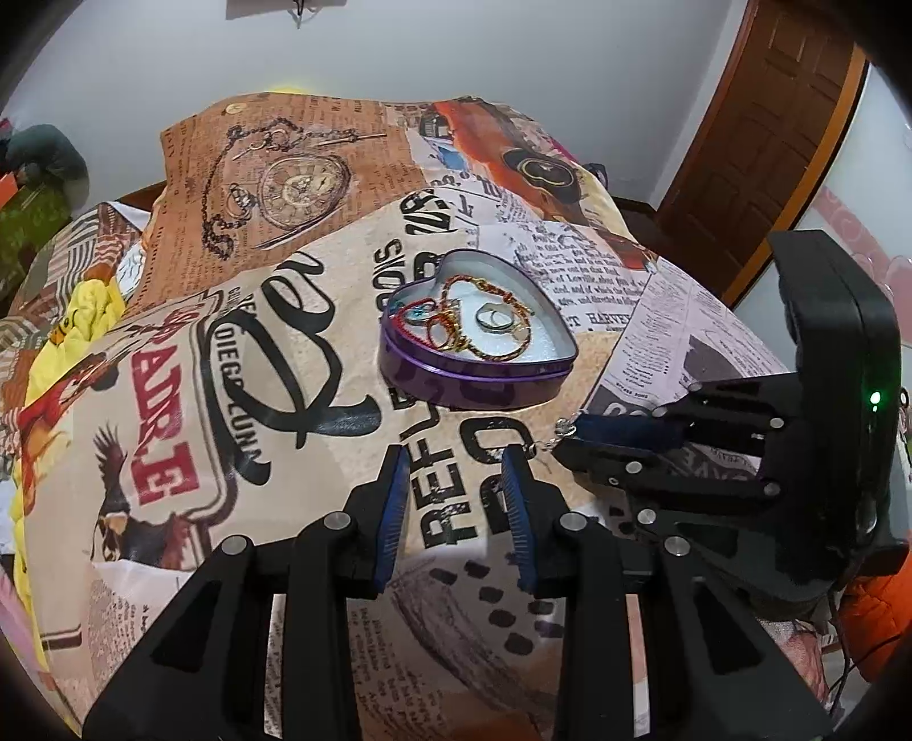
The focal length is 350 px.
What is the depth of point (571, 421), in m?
0.184
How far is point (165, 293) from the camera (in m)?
0.309
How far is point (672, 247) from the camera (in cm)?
170.2
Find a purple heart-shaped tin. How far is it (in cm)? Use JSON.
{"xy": [479, 377], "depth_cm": 16.1}
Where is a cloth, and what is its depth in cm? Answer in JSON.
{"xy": [240, 354], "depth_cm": 17.5}
